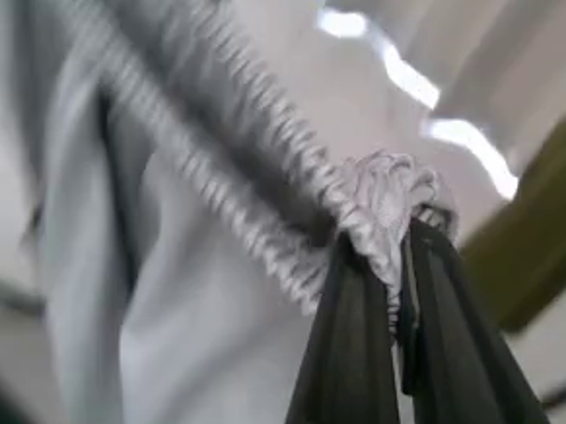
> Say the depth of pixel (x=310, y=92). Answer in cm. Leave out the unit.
150.7
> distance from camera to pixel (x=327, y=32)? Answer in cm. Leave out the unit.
163.5
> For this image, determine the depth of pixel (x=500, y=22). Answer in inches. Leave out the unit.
52.3
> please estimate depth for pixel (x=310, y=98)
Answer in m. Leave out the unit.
1.501
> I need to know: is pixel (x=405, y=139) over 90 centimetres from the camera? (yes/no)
yes
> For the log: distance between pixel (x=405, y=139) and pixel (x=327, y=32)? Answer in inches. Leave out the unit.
14.2
